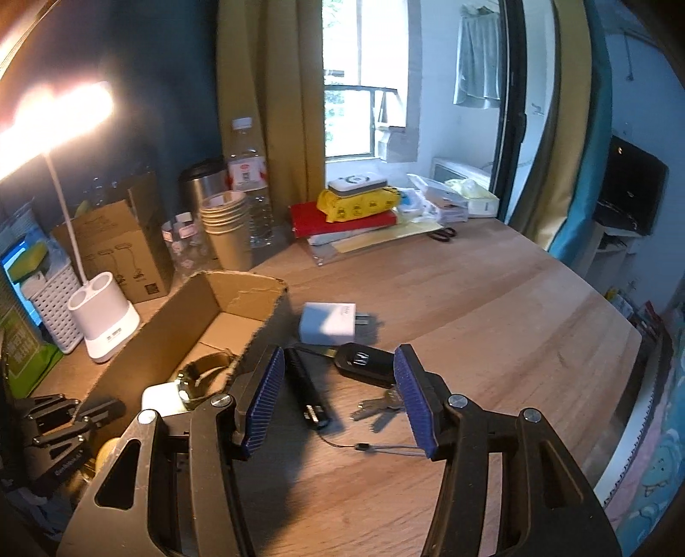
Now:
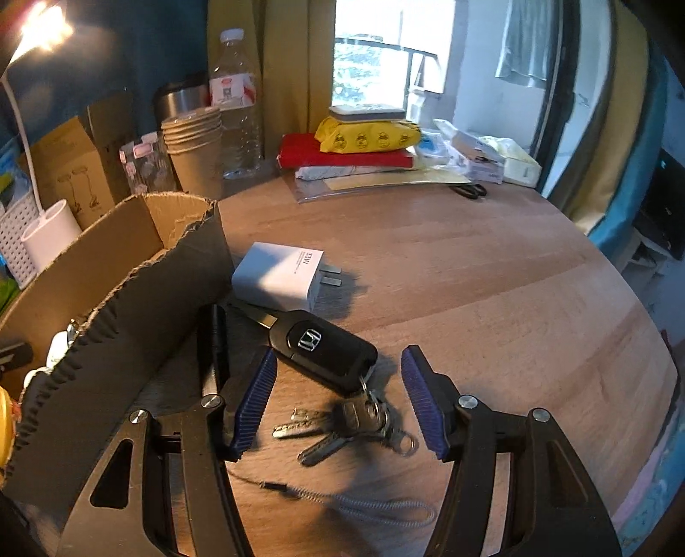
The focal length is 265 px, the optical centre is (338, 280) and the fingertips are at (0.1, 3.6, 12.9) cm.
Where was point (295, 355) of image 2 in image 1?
[355, 369]
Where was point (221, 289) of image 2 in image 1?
[286, 337]
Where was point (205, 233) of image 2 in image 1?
[283, 303]
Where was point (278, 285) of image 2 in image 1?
[333, 330]
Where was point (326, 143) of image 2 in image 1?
[331, 215]
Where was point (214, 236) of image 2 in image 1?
[287, 303]
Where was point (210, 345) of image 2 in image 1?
[298, 376]
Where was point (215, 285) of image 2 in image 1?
[286, 335]
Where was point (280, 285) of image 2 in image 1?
[334, 330]
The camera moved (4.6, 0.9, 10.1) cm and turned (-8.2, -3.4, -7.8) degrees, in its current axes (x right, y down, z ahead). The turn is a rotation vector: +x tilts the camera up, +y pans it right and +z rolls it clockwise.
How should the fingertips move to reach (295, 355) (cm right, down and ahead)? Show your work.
In image 1: (355, 369)
Lens distortion: small
Corrected for the turn = (355, 369) rotated by (8.2, 3.4, 7.8) degrees = (361, 331)
Disparity in x = 361 - 295 = 66 px
Pixels from centre = 361 - 338 = 23 px
Depth = (focal length * move right - pixels from centre * move ahead) / disparity = (265 * 4.6 - 23 * 10.1) / 66 = (1219 - 232.3) / 66 = 986.7 / 66 = 15.0 cm
Right of the camera ≈ -2.5 cm
Down from the camera ≈ 4.4 cm
Offset = (right, down, depth) - fingertips = (-2.5, 4.4, 15.0) - (0.1, 3.6, 12.9) = (-2.6, 0.8, 2.1) cm
Is that point where the fingertips would close? no
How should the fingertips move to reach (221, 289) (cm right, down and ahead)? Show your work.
In image 1: (286, 337)
Lens distortion: too large to triangulate
Estimated depth ≈ 18.6 cm
Right of the camera ≈ -8.9 cm
Down from the camera ≈ 0.7 cm
Offset = (right, down, depth) - fingertips = (-8.9, 0.7, 18.6) - (0.1, 3.6, 12.9) = (-9.0, -2.9, 5.7) cm
Is that point where the fingertips would close? no
